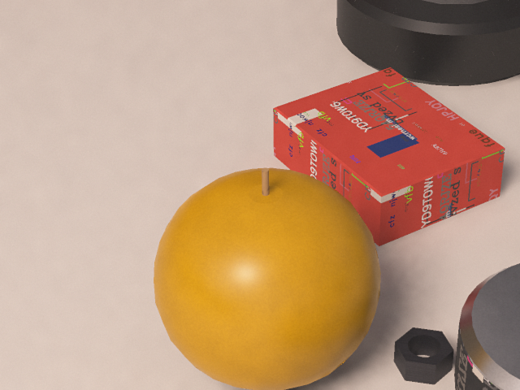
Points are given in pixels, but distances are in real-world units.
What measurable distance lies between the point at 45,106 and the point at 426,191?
0.206m

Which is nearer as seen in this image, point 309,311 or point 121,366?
point 309,311

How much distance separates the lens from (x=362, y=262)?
473 mm

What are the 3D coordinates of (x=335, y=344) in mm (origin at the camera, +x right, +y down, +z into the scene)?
(26, 52, 470)

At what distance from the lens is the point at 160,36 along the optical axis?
726mm

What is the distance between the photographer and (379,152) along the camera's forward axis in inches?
22.92

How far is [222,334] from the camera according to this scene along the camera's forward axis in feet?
1.514

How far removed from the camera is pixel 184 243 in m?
0.471

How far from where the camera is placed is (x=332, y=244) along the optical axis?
46.5cm

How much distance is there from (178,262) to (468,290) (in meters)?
0.138

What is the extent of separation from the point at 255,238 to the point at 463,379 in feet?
0.303

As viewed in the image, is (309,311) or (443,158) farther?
(443,158)

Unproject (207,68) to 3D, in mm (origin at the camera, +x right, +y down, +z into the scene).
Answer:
(-27, -65, 697)

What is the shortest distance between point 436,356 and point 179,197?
155 millimetres

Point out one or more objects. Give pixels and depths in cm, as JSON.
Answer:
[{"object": "nut", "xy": [423, 365], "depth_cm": 49.9}]

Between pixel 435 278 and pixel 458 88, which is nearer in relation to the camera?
pixel 435 278

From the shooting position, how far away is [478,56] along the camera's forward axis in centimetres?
66.5

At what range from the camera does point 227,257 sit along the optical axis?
459mm
